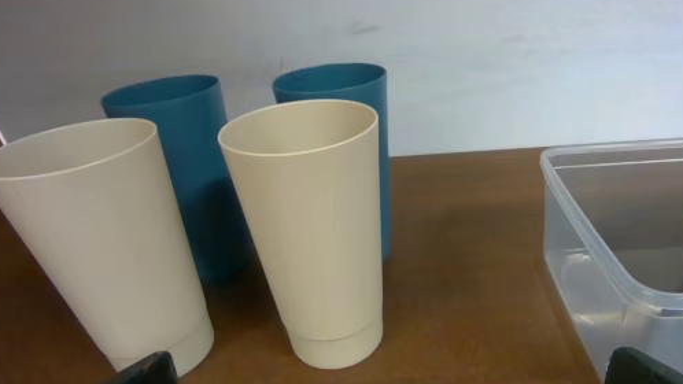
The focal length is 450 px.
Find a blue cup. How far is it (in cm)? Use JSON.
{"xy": [178, 100], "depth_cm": 32.4}
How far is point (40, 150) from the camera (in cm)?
26.8
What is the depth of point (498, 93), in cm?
58.4
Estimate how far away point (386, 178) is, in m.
0.374
